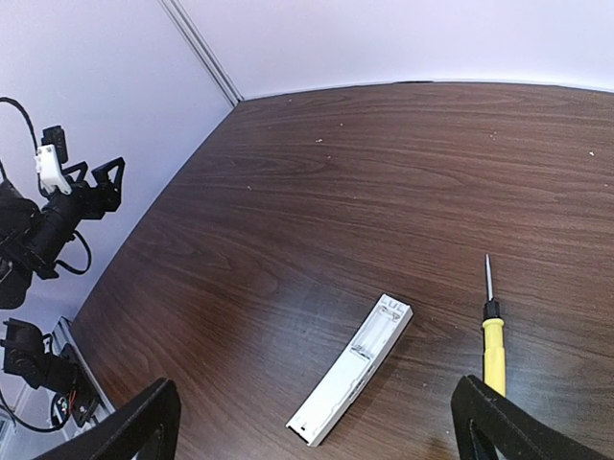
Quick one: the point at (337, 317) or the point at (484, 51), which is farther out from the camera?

As for the point at (484, 51) and the point at (337, 317), the farther away is the point at (484, 51).

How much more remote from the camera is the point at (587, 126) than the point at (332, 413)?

The front-to-back separation from the point at (332, 413) back to the point at (587, 126) is 7.5 cm.

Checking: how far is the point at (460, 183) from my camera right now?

Seen from the camera, the point at (460, 183) lies at a depth of 35.7 cm.

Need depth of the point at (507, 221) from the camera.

The distance between the lens and the point at (507, 221) is 30.1 cm.

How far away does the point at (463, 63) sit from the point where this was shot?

The point at (463, 63) appears at a camera distance of 47.6 cm.

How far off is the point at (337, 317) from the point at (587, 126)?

In the real scene, the point at (587, 126) and the point at (337, 317) are separated by 41.5 cm, point to point.

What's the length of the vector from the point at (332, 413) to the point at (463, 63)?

distance from the point at (332, 413) to the point at (463, 63) is roughly 55.8 cm

